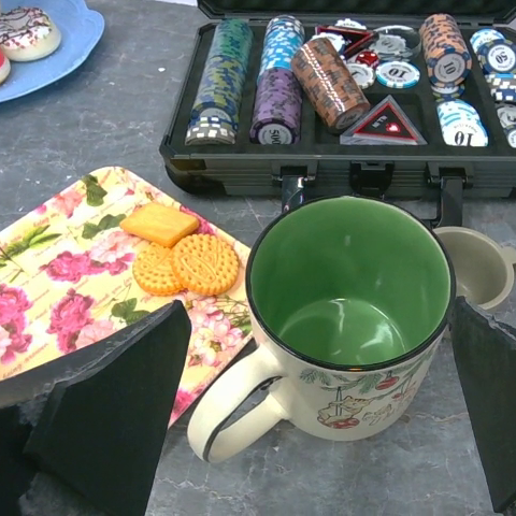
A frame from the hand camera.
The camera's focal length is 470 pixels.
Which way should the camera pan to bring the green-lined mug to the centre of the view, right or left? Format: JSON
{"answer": "right"}

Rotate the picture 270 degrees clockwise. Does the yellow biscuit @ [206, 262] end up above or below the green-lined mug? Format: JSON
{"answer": "below"}

